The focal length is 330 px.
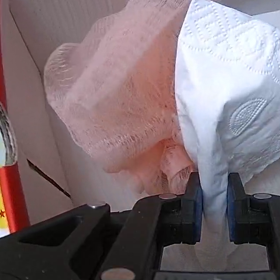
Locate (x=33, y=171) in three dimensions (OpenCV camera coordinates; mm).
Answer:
(-46, 14, 134)

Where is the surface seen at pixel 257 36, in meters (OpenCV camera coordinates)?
(0.042, -0.037, 0.108)

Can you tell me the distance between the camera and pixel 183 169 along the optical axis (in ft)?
0.433

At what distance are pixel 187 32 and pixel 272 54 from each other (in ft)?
0.106

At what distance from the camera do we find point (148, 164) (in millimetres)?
138

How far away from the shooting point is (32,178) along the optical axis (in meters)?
0.129

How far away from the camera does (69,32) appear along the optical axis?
0.204 metres

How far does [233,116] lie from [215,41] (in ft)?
0.092

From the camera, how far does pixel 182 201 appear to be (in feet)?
0.340

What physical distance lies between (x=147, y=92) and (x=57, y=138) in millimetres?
107

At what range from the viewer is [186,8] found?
0.116 m

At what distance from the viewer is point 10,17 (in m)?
0.166

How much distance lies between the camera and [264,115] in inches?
4.57

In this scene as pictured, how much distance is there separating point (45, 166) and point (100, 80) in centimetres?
6.1

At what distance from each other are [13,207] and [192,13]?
0.092 metres

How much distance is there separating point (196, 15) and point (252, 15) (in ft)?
0.538

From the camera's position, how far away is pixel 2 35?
0.140 metres

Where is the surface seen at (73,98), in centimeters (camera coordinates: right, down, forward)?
(-2.7, -1.6, 12.7)
